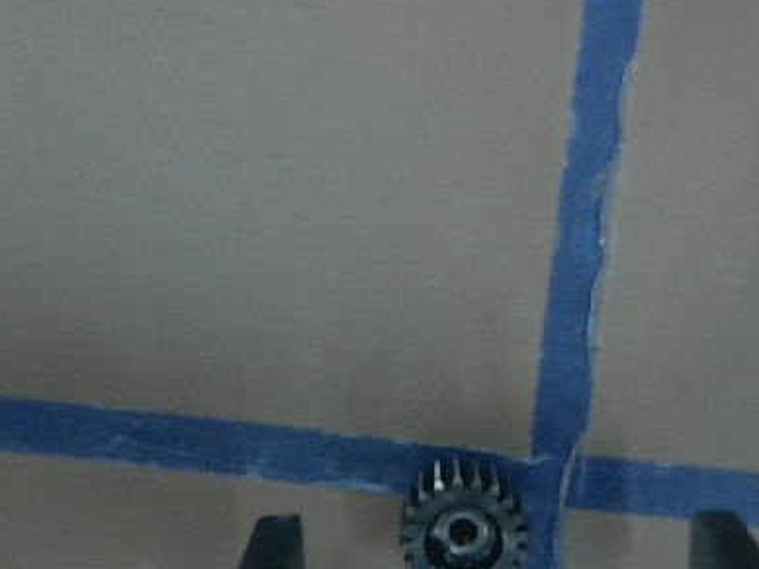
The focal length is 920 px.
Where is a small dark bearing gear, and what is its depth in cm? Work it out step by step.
Position in the image: (464, 532)
Edges: (401, 529), (525, 529)
Size in pixels = 525 - 401 = 124 px
Actual size: about 2.1 cm
Depth = focal length * actual size / size in pixels = 920 * 2.1 / 124 = 15.6 cm
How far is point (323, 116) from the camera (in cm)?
15.4
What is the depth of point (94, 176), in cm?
15.6
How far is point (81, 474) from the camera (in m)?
0.164
